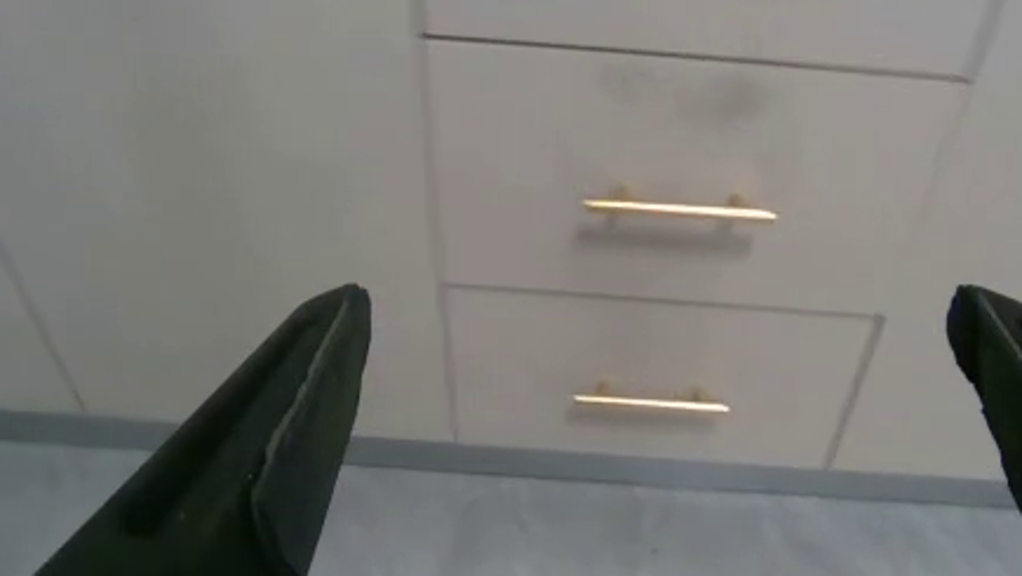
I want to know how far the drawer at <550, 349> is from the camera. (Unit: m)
0.698
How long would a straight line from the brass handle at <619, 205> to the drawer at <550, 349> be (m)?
0.166
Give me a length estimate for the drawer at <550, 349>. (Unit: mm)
368
